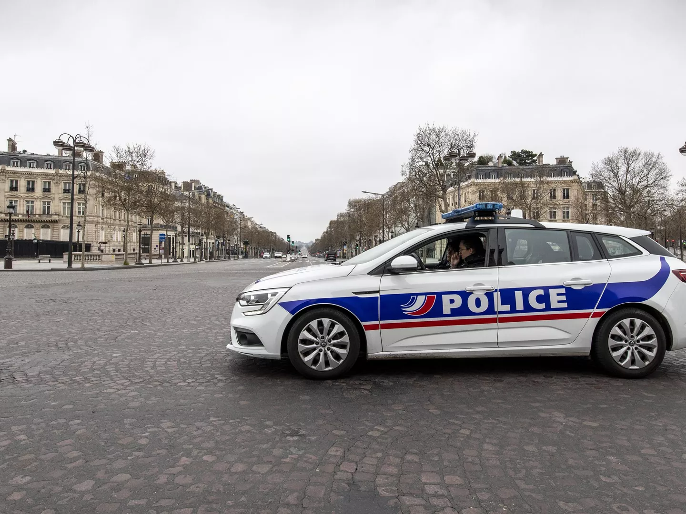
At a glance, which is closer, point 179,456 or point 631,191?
point 179,456

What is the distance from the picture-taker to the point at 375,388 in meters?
4.59

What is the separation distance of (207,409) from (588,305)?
3.81m

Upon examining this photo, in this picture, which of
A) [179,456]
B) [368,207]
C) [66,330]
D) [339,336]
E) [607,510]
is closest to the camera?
[607,510]

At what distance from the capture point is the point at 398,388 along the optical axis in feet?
15.1

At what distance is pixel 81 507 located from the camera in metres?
2.53

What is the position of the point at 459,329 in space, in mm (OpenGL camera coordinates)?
(1179, -731, -4800)

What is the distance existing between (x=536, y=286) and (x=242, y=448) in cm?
323

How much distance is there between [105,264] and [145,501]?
5016 cm

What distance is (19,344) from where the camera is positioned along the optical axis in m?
6.73

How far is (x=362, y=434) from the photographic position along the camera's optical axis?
3.47 metres

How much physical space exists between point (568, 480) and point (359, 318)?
2398 millimetres

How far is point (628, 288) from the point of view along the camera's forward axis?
488 cm

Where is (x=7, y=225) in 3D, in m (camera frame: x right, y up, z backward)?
(-52.03, 4.90, -76.48)

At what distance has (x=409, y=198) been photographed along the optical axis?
5640cm

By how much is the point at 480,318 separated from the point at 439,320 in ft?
1.38

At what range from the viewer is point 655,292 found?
490 centimetres

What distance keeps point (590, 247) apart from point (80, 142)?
34262 mm

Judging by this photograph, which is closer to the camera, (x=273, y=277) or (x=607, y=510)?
(x=607, y=510)

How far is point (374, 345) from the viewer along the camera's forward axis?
480 cm

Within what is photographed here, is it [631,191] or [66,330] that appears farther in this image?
[631,191]

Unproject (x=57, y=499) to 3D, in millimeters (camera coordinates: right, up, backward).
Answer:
(-1511, -1292, -2607)

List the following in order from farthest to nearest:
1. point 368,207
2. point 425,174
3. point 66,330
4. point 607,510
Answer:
point 368,207 → point 425,174 → point 66,330 → point 607,510
